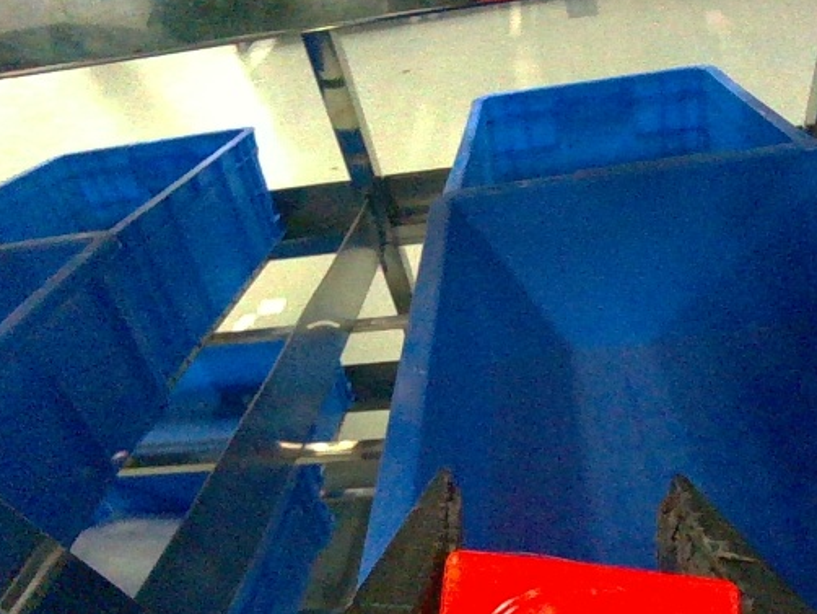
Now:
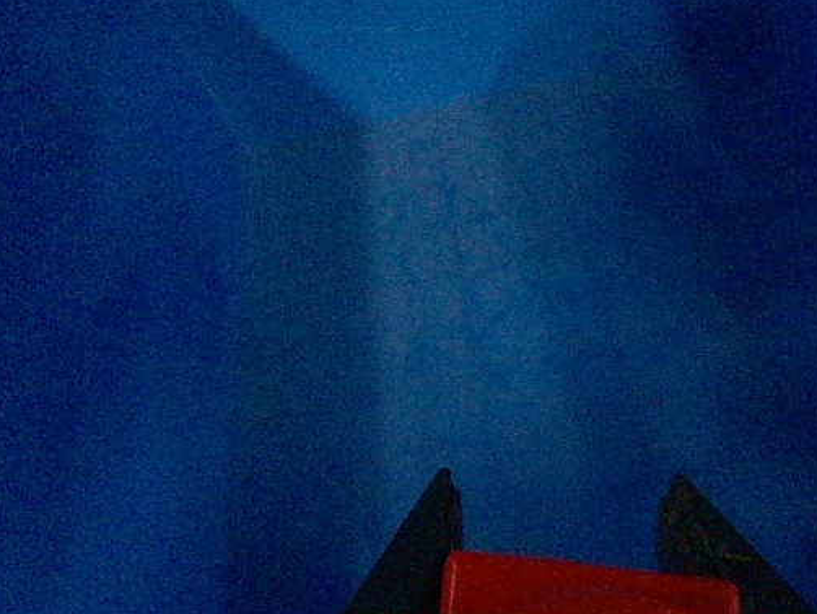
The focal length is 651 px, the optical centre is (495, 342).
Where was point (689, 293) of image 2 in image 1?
[799, 468]
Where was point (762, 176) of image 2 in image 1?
out of view
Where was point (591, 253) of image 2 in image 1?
[729, 439]
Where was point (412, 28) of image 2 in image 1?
[613, 296]
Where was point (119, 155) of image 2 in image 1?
[467, 347]
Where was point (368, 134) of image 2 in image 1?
[574, 357]
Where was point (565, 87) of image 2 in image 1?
[706, 338]
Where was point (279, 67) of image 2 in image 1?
[529, 312]
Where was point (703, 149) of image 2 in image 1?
[804, 381]
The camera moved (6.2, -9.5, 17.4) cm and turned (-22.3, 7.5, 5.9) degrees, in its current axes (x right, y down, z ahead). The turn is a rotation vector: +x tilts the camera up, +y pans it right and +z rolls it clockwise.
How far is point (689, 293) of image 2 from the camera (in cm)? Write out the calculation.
In image 1: (799, 468)
Lens distortion: small
With the camera's turn undone = (799, 468) rotated by (22.3, -7.5, -5.9) degrees = (700, 185)
Shift in y = 185 − 293 = -108 px
Pixels from centre = 185 − 342 = -157 px
Depth = (focal length × move down − pixels from centre × move ahead) / shift = (651 × (-9.5) − (-157) × 17.4) / (-108) = (-6184.5 − (-2731.8)) / (-108) = -3452.7 / (-108) = 32.0 cm
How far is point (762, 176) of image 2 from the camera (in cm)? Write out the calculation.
In image 1: out of view, so can't triangulate
Depth by eye ≈ 35.1 cm
